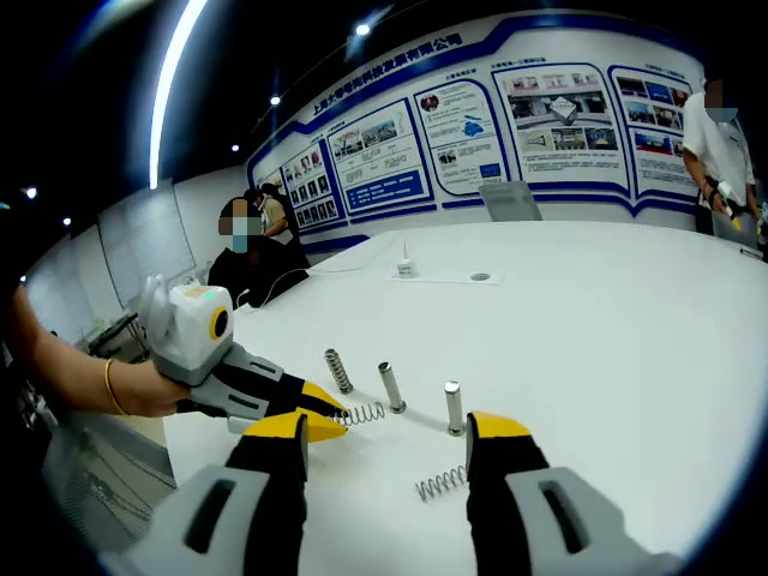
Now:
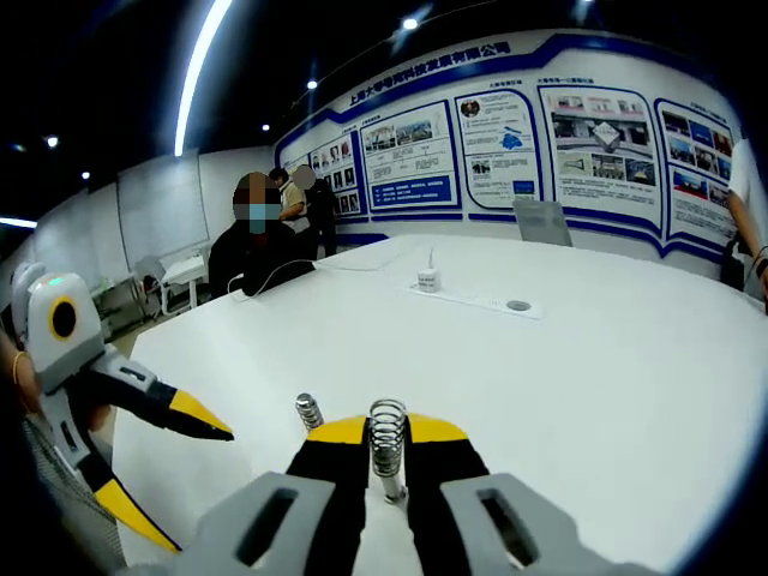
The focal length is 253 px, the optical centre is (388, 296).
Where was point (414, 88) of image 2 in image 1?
[374, 90]
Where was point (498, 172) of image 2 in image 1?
[464, 159]
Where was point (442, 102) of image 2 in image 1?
[402, 100]
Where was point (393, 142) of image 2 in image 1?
[360, 145]
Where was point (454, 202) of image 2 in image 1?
[426, 194]
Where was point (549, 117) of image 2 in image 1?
[505, 100]
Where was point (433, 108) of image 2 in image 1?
[395, 107]
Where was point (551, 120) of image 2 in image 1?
[508, 103]
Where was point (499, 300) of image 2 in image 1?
[466, 275]
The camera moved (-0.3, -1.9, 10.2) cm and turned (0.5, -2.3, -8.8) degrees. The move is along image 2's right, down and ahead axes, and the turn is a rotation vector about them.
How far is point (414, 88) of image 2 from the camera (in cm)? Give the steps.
Match in image 1: (374, 90)
Lens distortion: too large to triangulate
Estimated depth ≈ 186.5 cm
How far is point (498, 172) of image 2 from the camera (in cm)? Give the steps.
Match in image 1: (464, 159)
Lens distortion: too large to triangulate
Estimated depth ≈ 177.0 cm
